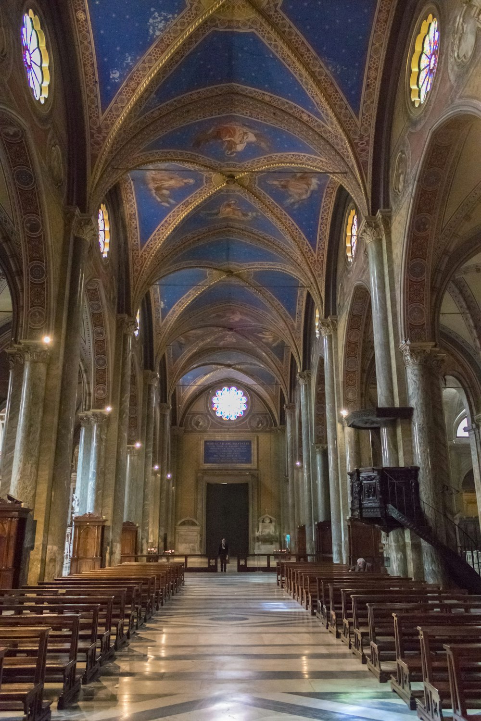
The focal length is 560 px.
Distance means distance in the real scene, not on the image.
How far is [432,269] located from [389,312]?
1489mm

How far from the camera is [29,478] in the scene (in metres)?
12.1

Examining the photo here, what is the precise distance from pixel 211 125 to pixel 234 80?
1715 millimetres

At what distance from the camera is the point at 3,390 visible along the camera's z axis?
2477cm

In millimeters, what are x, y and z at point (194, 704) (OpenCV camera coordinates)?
(-425, 3181, 5207)

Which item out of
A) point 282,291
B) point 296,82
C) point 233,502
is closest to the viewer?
point 296,82

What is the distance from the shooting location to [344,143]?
15305mm

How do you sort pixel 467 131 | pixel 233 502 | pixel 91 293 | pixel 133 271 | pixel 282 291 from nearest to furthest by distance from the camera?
pixel 467 131
pixel 91 293
pixel 133 271
pixel 282 291
pixel 233 502

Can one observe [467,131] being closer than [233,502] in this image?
Yes

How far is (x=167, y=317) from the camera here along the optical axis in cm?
2712

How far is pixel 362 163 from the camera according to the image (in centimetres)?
1528

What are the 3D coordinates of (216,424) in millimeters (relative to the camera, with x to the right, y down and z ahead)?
(-1786, 4723, 41438)

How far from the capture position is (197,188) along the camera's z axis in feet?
65.4

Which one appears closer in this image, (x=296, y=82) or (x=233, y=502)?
(x=296, y=82)

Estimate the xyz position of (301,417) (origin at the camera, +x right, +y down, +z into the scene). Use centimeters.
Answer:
(307, 288, 2820)

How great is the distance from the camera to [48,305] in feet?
43.6

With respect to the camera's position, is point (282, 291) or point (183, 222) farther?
point (282, 291)

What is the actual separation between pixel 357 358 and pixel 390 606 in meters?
13.7

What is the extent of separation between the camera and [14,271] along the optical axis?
13.7 meters

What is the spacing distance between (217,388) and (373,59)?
98.1 feet

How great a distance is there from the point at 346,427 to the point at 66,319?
10319mm

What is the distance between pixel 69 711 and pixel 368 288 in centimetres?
1398

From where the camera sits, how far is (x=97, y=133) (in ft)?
48.8
